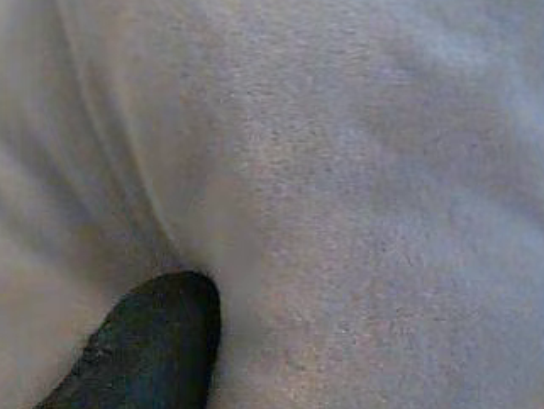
depth reading for point <336, 238>:
77 mm
real distance point <336, 238> to point <0, 84>:
69 mm
straight-line distance point <194, 36> to point <410, 82>:
26 mm
point <4, 236> camera depth:
115 mm
Euclidean distance point <4, 236> to point <458, 26>:
76 mm
camera range to point <194, 36>:
84 mm
depth reading for point <0, 84>:
119 mm
point <458, 26> camera depth:
82 mm
